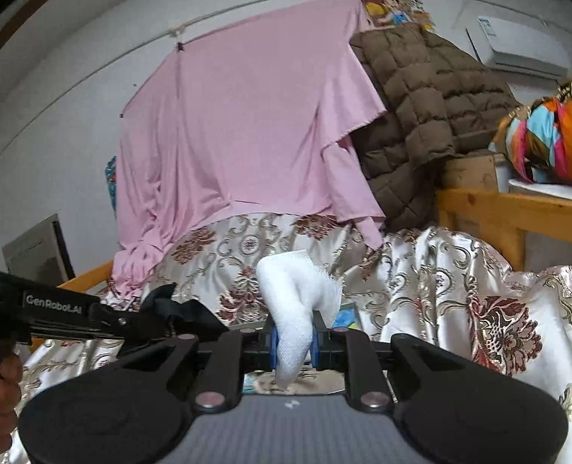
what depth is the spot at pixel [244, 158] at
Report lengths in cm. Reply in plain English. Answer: It's 111.0 centimetres away.
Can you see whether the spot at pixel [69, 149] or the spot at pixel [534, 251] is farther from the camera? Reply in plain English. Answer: My answer is the spot at pixel [69, 149].
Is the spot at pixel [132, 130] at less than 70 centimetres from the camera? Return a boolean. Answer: False
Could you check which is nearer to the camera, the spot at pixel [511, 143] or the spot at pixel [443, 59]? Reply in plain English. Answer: It looks like the spot at pixel [511, 143] is nearer.
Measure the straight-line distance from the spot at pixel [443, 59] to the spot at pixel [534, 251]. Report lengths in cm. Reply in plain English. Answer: About 66.7 centimetres, straight-line.
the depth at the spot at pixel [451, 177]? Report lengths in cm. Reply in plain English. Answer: Around 59.5 centimetres.
